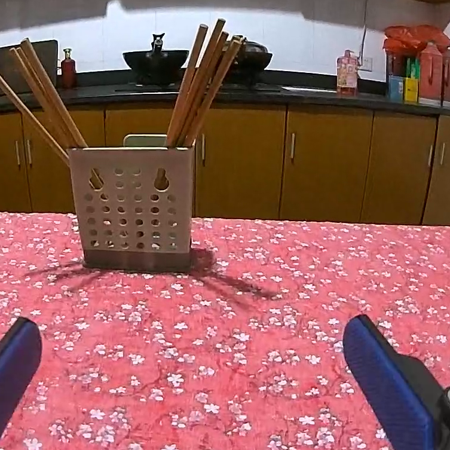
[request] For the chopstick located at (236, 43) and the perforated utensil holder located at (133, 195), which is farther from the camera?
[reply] My answer is the perforated utensil holder.
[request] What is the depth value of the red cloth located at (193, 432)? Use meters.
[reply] I'd estimate 0.217 m.
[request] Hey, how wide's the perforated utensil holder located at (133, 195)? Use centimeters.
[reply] Maybe 12.9 cm.
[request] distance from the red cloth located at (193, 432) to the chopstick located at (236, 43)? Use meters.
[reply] About 0.303 m apart.
